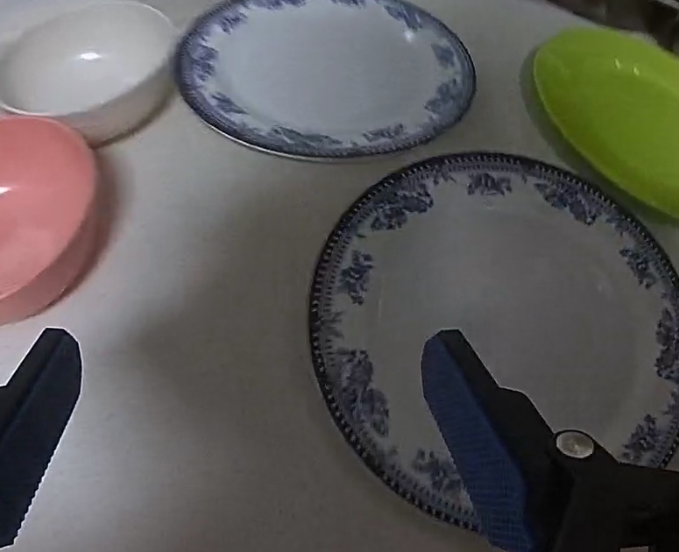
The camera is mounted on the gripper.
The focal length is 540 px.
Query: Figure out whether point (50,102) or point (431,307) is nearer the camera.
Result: point (431,307)
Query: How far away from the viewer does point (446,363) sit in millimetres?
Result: 103 millimeters
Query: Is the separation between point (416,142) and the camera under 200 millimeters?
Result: no
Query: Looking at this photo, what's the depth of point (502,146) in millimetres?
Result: 341 millimeters
